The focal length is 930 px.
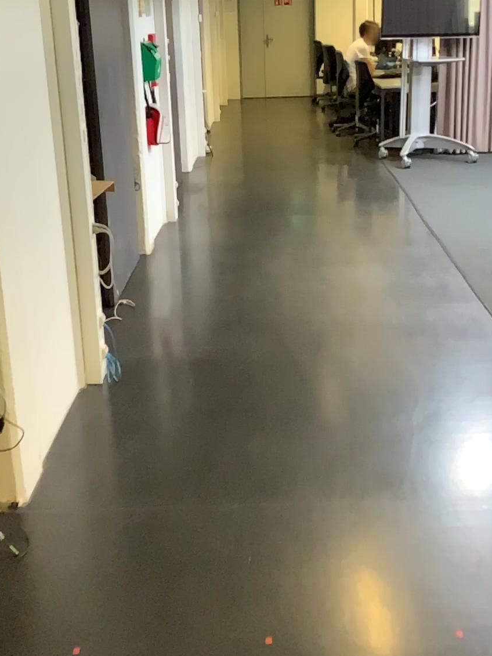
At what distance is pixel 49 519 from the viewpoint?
3.04 meters

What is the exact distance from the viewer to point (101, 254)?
14.1 feet

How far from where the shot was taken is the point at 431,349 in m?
4.36

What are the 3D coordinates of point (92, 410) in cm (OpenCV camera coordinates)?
(-63, 34, 383)

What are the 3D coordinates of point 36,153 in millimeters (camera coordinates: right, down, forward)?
(-768, -637, 3375)

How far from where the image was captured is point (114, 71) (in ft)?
16.0

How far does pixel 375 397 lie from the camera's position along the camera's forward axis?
389cm

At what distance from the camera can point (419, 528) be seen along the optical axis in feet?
9.59

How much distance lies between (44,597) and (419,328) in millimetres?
2564

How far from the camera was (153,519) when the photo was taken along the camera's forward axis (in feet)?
9.96

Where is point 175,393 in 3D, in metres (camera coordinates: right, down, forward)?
(-0.30, 0.28, 4.00)

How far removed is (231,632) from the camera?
2491 millimetres

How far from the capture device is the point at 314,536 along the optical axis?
9.54 ft
